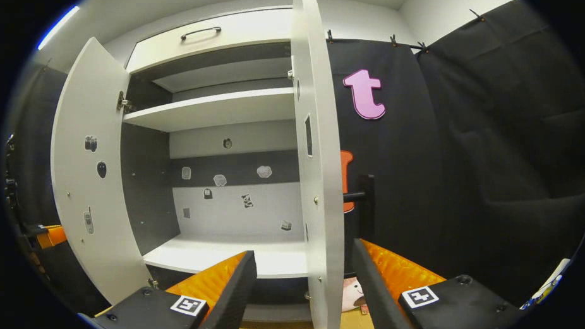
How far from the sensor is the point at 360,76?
0.276 m

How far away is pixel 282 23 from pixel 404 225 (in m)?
0.329

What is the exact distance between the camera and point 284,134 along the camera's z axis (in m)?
0.206

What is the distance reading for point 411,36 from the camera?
0.385 meters

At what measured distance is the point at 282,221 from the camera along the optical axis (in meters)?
0.205

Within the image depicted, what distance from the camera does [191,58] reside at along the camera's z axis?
126mm

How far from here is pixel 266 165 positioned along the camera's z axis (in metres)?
0.207

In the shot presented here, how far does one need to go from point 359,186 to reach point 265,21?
25.3cm

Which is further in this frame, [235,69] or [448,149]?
[448,149]

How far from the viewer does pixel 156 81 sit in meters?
0.153

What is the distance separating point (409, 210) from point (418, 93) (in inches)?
8.46

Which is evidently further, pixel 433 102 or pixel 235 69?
pixel 433 102

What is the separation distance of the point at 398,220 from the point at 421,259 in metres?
0.106

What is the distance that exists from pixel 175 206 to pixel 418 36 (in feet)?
2.238

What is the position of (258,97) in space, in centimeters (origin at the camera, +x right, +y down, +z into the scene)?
(-2.3, -5.1, 12.8)

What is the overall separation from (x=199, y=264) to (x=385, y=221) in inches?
10.05

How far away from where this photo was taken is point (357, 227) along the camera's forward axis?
276mm

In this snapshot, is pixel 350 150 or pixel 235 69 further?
pixel 350 150

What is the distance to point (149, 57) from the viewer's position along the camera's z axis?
0.383ft

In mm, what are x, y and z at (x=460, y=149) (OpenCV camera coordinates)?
(254, -26, 229)

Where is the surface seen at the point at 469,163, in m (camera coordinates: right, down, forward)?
(0.262, -0.002, 0.215)
